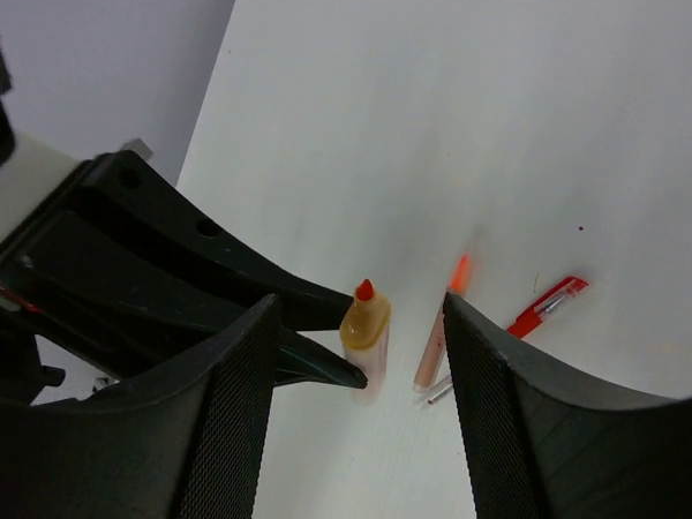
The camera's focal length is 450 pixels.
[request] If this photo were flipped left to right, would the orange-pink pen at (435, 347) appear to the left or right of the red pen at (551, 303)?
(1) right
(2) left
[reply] 1
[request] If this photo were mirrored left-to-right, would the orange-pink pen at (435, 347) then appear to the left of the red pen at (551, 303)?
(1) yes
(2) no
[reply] 2
